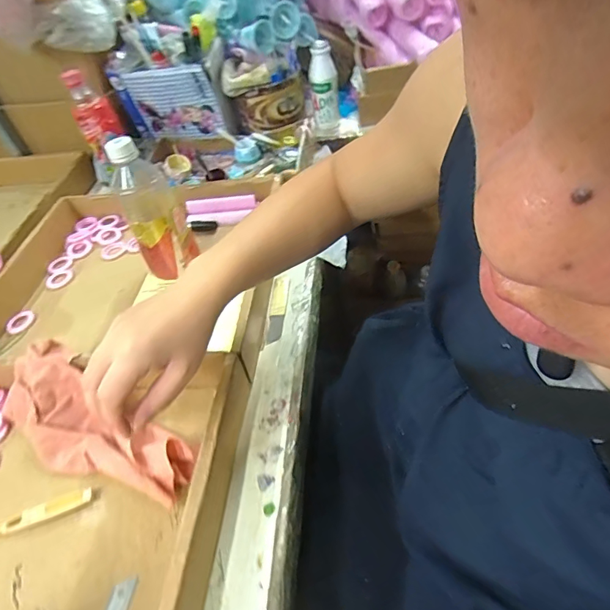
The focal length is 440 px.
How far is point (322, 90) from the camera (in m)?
0.805
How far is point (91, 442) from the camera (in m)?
0.406
